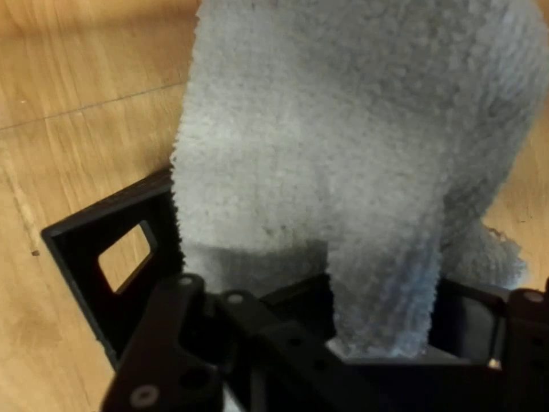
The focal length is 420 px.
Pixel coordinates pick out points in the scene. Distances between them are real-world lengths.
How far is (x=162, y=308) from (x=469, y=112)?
101 millimetres

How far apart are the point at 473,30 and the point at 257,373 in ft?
0.350

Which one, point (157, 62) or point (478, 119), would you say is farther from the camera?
point (157, 62)

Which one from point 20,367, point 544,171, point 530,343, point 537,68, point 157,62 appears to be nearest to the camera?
point 530,343

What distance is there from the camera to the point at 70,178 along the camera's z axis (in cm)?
28.8

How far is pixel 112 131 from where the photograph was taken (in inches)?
11.08

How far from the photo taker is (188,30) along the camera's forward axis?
0.269 metres

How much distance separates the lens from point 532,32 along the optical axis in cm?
11.6

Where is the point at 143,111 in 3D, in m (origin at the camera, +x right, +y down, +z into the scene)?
(-0.086, -0.063, 0.279)

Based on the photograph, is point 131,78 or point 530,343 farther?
point 131,78

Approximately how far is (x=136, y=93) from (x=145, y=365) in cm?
22.4

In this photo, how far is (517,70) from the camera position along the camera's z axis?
117 millimetres

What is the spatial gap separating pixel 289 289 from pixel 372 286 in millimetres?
27

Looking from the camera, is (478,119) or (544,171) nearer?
(478,119)

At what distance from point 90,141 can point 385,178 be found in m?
0.223

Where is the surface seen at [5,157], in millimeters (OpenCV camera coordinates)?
(-181, -33, 285)

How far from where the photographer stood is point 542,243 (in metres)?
0.304

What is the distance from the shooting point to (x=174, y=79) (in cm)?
27.5

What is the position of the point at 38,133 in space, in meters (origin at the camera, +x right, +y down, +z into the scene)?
(-0.157, -0.048, 0.282)

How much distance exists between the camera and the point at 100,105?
0.278 m

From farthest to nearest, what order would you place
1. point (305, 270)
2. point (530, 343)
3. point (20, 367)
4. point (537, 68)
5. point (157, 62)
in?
point (20, 367) > point (157, 62) > point (305, 270) > point (537, 68) > point (530, 343)

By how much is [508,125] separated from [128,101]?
230 mm

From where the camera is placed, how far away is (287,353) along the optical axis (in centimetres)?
9.0
